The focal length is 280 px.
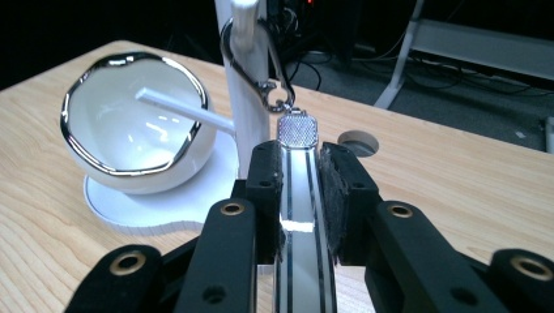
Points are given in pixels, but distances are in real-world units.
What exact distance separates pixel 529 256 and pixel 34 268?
0.331 metres

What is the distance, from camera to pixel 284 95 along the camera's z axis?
423 mm

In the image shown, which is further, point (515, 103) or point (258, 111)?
point (515, 103)

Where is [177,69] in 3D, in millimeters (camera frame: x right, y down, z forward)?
(-92, -82, 265)

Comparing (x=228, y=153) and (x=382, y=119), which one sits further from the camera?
(x=382, y=119)

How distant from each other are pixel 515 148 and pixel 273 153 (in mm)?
373

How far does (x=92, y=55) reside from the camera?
54.7 cm

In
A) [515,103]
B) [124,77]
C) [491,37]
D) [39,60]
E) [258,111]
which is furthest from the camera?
[515,103]

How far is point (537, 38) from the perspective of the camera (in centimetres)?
113.5

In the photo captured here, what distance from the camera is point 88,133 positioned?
258mm

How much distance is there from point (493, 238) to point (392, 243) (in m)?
0.262

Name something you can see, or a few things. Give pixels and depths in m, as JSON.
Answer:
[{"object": "stand", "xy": [163, 209], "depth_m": 0.271}, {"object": "white post", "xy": [252, 131], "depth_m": 0.131}, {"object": "keychain", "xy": [297, 131], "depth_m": 0.116}]

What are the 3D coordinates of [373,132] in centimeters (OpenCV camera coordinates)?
(12.4, -3.2, 36.1)

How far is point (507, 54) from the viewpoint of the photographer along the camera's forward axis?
1207 millimetres

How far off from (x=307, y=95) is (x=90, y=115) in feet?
0.912

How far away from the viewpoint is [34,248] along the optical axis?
258 mm

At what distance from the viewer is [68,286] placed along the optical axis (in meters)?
0.233

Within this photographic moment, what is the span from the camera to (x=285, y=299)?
0.229 ft
